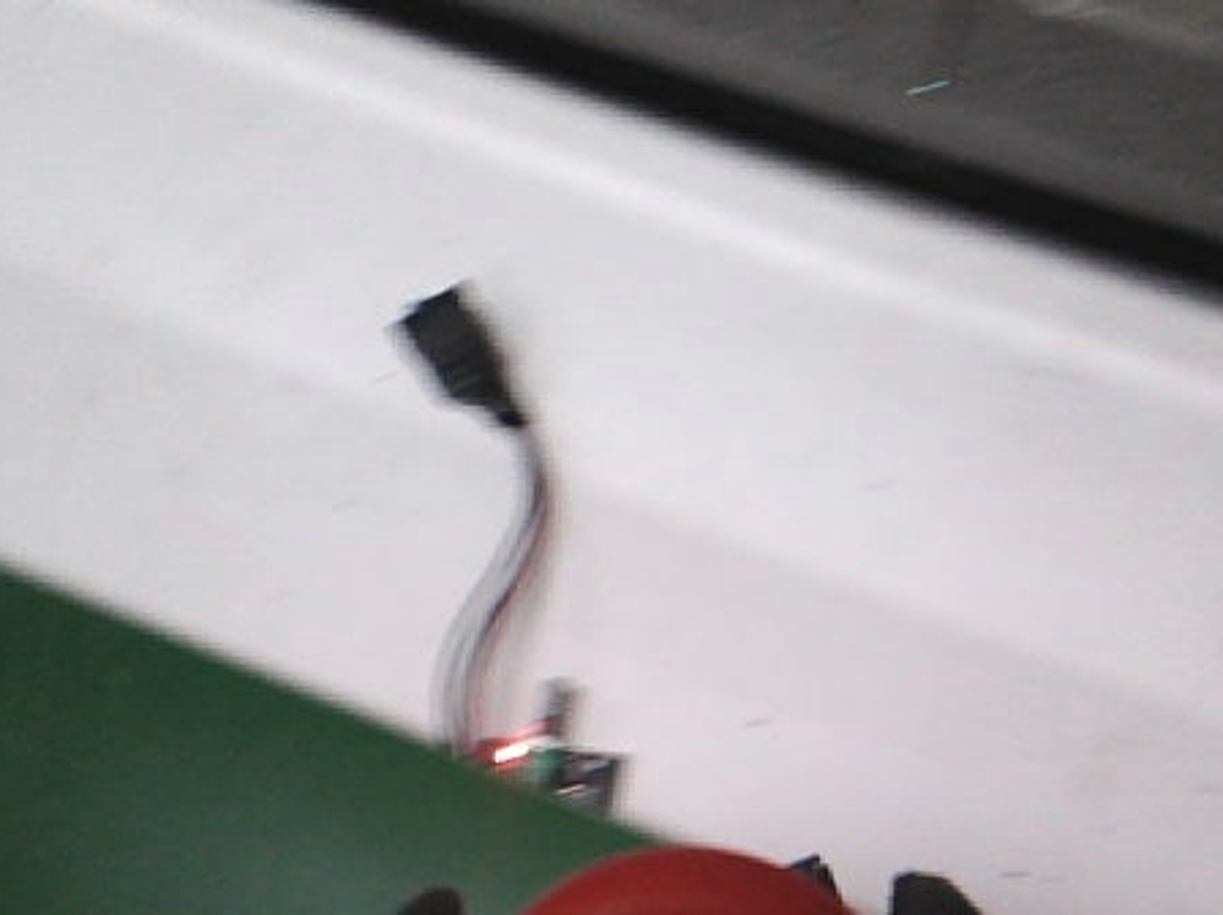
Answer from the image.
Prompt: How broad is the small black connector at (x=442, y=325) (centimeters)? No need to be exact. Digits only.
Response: 2

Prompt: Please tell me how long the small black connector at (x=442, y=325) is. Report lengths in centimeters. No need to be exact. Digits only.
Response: 4

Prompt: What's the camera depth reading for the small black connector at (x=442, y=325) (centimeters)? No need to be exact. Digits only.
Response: 34

